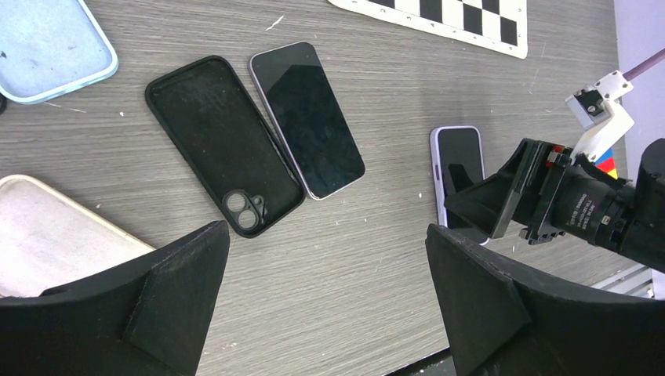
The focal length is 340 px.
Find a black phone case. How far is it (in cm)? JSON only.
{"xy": [269, 182], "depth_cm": 31.1}
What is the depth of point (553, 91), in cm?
53.1
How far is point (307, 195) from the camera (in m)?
0.33
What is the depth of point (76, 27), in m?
0.25
